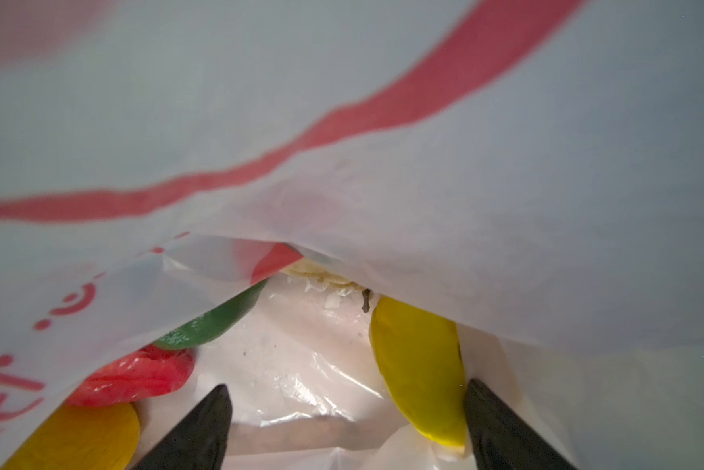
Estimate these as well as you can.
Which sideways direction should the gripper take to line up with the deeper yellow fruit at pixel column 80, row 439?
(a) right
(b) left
b
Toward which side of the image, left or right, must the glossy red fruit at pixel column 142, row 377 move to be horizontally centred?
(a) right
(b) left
a
